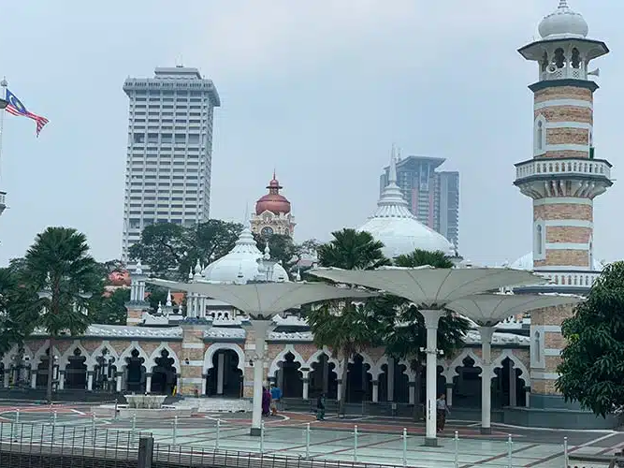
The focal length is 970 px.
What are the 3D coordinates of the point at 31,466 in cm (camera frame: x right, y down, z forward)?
(-688, 570, 2367)

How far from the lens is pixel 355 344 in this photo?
4027cm

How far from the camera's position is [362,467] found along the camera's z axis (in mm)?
22169

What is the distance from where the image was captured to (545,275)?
38.6 m

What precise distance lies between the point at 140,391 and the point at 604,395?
32.4m

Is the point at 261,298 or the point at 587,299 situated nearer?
the point at 587,299

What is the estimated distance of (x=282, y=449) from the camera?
26.5 m

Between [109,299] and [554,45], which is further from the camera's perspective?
[109,299]

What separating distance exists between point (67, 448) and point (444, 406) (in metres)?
15.5

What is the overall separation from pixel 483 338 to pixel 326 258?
804 cm

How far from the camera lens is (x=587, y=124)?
39553 millimetres

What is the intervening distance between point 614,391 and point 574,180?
645 inches

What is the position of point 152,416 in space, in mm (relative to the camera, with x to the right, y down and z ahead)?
(-6246, 7104, 37751)

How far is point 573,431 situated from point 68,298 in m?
23.9

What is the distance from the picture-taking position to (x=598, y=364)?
2384 cm

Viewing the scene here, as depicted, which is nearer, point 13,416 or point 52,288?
point 13,416

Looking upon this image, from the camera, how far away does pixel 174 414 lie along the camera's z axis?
38.3 meters

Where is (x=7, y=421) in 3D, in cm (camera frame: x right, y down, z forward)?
(-1058, 651, 3349)

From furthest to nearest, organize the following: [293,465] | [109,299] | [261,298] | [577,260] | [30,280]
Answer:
[109,299] > [30,280] > [577,260] > [261,298] > [293,465]

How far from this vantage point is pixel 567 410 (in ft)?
124

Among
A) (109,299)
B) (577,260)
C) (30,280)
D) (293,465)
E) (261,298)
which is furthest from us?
(109,299)

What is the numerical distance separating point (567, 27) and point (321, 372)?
2194 centimetres

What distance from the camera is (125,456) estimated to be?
75.3 feet
